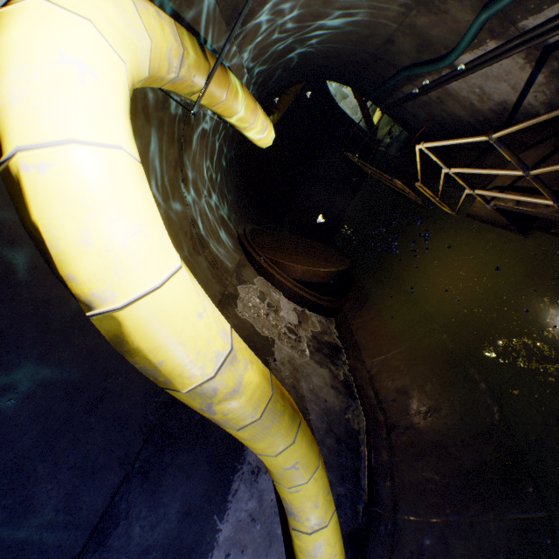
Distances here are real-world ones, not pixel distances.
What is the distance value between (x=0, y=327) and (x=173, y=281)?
138 centimetres

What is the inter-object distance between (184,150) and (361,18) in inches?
131

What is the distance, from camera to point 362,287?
7047 mm

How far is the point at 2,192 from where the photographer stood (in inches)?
59.7

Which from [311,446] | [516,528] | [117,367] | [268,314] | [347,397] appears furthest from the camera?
[268,314]

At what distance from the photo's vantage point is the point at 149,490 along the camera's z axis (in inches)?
89.0

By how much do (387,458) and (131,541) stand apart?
284 centimetres

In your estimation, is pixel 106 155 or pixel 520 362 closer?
pixel 106 155

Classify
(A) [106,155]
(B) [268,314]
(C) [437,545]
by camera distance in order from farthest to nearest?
1. (B) [268,314]
2. (C) [437,545]
3. (A) [106,155]

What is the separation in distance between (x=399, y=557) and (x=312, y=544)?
1425 mm

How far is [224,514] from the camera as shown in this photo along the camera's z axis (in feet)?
8.12

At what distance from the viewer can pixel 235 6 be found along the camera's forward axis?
2.89 meters

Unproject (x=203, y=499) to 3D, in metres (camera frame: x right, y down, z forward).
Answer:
(-0.66, 1.91, 2.44)

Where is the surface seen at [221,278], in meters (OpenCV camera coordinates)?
(-0.87, -0.02, 4.17)

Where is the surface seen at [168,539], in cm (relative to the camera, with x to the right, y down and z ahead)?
(-89, 208, 223)

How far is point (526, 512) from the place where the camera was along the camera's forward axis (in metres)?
2.46

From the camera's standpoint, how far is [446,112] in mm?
5539

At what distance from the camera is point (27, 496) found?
5.91 ft

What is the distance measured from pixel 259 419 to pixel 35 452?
1.55 metres

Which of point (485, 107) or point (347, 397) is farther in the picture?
point (485, 107)

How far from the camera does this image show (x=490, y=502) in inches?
106

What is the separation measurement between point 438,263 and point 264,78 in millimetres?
5096

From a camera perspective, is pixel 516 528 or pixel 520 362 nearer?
pixel 516 528
